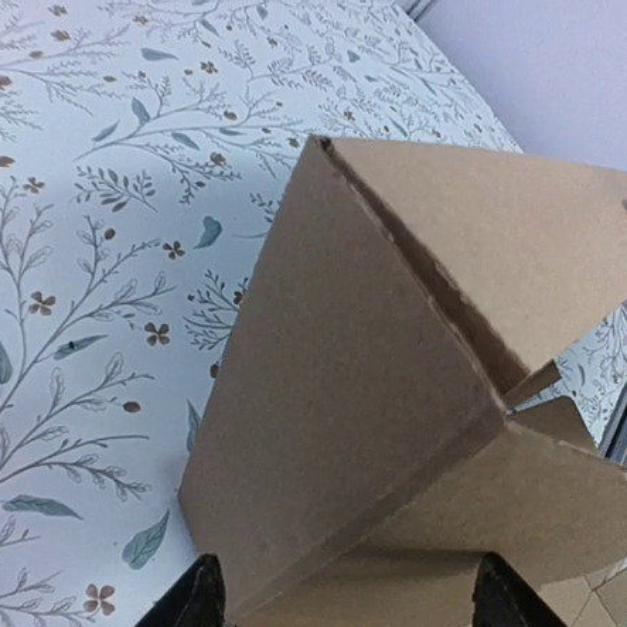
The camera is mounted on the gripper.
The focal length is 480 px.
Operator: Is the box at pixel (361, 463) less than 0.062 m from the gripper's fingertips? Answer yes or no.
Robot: yes
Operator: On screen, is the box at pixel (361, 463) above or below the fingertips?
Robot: above
